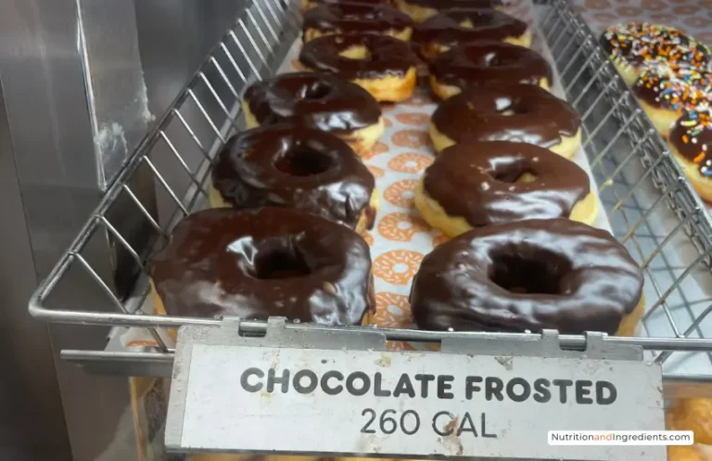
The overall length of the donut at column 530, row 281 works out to 9.4 cm.
